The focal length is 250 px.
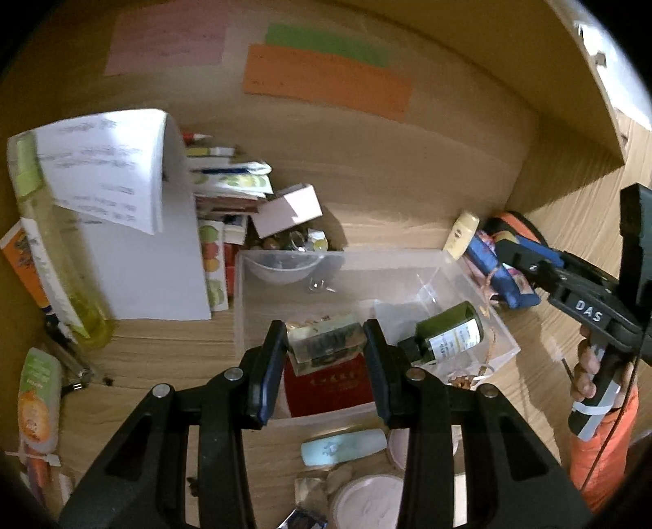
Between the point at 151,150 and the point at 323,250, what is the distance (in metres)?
0.22

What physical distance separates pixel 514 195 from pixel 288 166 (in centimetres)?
46.2

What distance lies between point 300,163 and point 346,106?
9.3 cm

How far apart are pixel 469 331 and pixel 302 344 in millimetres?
145

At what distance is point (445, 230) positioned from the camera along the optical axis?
437 mm

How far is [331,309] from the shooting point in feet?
0.95

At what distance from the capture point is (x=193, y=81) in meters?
0.19

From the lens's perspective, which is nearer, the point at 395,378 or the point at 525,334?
the point at 395,378

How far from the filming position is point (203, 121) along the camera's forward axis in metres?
0.22

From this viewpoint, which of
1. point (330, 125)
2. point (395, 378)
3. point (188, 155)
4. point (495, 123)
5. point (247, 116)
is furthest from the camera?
point (495, 123)

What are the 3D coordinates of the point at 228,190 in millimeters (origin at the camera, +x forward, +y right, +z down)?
(184, -78, -58)

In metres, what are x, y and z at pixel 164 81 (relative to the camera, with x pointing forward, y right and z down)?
(0.174, -0.176, -0.199)

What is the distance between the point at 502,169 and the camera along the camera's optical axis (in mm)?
372

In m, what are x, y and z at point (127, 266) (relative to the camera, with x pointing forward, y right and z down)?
(0.177, -0.182, 0.003)

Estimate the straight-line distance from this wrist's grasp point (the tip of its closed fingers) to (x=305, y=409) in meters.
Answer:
0.08

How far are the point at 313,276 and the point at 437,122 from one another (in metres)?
0.28

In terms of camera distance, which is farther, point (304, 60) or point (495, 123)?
point (495, 123)

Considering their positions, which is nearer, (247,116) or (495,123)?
(247,116)

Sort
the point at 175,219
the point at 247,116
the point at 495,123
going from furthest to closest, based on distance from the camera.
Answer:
the point at 495,123, the point at 247,116, the point at 175,219

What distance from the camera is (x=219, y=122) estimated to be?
0.23 metres

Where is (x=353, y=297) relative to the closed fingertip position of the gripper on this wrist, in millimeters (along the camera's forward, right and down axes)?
(181, 35, 8)

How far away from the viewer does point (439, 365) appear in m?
0.18

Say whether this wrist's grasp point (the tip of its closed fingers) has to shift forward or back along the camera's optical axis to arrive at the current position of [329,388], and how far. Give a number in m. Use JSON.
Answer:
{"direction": "forward", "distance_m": 0.038}

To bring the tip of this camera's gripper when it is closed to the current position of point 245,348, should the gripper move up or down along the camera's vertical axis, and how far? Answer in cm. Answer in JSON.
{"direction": "down", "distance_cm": 2.2}

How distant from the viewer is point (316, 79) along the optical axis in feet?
0.75

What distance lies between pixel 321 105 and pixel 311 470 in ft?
1.20

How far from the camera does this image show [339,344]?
0.344ft
